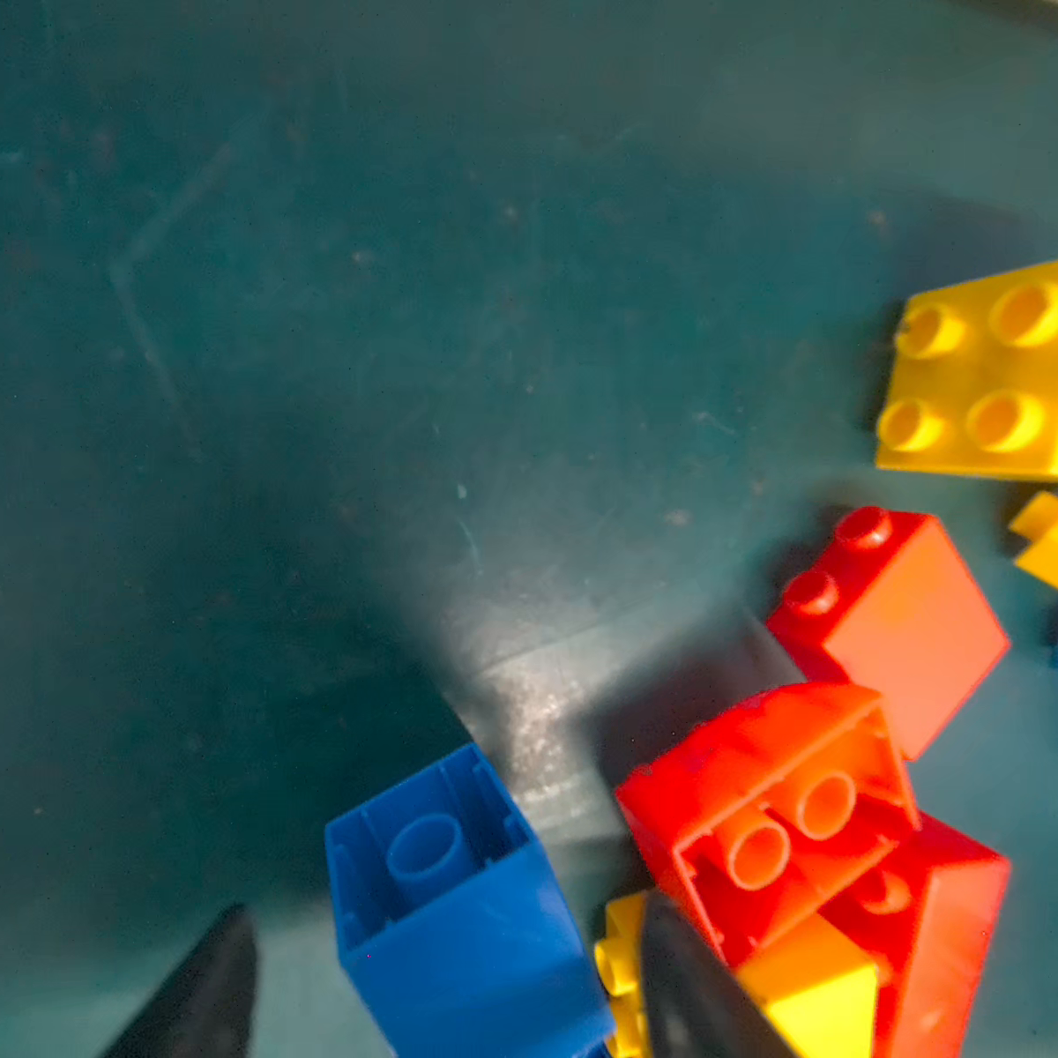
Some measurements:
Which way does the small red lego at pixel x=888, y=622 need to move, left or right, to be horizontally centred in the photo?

Left.

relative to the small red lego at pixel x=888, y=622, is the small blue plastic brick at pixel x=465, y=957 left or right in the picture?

Left.

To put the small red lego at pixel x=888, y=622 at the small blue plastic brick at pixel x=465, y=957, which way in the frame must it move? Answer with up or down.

Down.

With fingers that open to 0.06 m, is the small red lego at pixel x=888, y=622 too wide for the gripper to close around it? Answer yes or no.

No.

